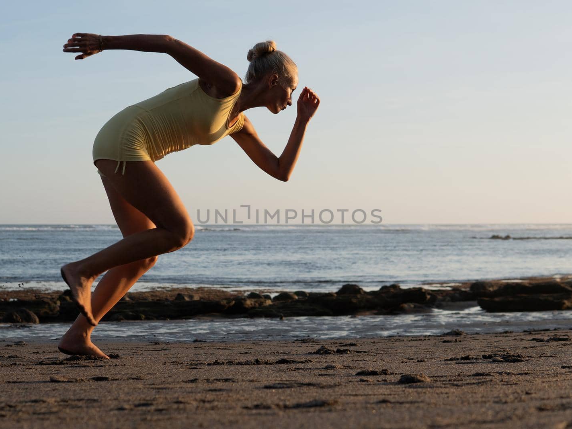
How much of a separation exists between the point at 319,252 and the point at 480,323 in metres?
21.7

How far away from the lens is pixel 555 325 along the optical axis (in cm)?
783

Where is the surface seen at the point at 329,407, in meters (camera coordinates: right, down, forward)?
(0.14, 0.63, 2.04)

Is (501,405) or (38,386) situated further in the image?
(38,386)

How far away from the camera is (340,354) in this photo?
4.53m

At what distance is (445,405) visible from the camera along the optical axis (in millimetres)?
2053

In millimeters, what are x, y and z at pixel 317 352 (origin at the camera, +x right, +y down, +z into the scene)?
(230, 1010, 4593)

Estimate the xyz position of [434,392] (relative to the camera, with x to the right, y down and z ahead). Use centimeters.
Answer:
(57, 69, 241)

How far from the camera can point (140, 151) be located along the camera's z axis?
312 centimetres

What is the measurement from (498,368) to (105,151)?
2316 mm

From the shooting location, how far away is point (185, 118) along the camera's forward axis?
3.10m

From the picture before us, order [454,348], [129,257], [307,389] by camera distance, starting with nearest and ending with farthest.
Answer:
[307,389], [129,257], [454,348]

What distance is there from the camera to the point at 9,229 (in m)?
63.5

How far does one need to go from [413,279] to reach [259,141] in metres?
13.9

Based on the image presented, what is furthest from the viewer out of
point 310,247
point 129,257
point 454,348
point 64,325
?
point 310,247

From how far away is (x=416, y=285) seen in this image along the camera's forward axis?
1518 cm

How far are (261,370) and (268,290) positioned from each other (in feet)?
37.3

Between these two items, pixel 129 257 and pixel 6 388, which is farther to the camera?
pixel 129 257

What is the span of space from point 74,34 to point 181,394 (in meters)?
1.71

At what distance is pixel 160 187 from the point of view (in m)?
3.11

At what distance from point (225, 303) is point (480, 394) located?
7346 millimetres

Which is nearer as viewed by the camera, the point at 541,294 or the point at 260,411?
the point at 260,411

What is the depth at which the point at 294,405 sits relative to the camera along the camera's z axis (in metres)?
2.14
